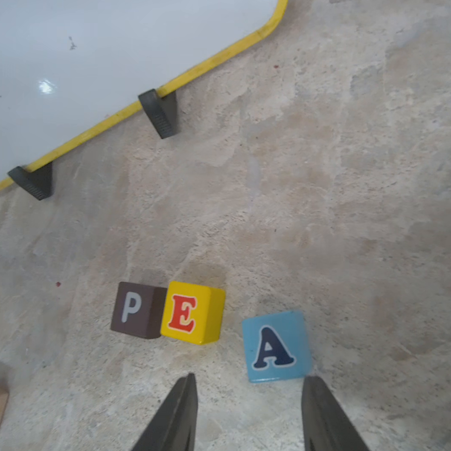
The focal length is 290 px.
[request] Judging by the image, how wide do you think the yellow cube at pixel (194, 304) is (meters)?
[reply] My estimate is 0.03 m.
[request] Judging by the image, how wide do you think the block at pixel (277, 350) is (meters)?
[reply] My estimate is 0.03 m.
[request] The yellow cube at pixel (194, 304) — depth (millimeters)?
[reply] That's 164 mm.
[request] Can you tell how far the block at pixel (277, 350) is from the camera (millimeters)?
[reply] The camera is 141 mm from the block at pixel (277, 350).
